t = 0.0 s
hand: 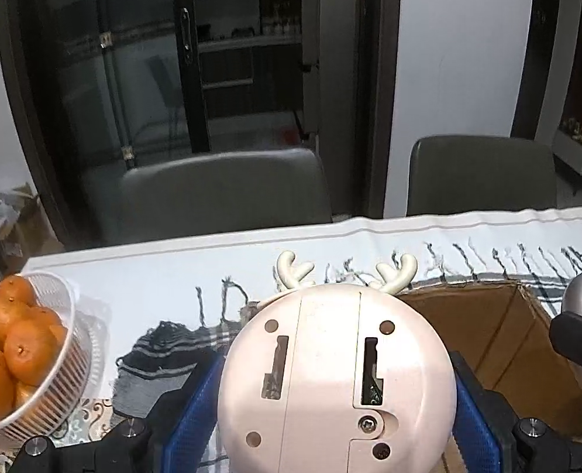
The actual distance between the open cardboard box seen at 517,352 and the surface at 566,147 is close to 266 centimeters.
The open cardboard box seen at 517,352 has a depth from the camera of 26 centimeters.
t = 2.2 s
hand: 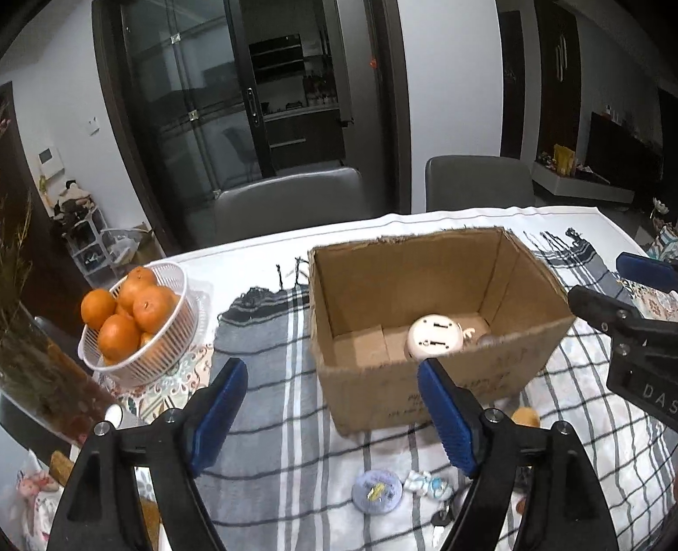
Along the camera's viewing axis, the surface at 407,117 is 117 centimeters out.
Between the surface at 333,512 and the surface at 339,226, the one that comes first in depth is the surface at 333,512.
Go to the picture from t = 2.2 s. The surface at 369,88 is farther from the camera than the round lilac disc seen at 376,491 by 105 centimeters.
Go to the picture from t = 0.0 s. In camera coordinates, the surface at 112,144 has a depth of 141 centimeters.
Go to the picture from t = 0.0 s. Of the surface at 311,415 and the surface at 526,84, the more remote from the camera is the surface at 526,84.
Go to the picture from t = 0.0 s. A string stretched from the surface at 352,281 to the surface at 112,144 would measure 135 centimeters.
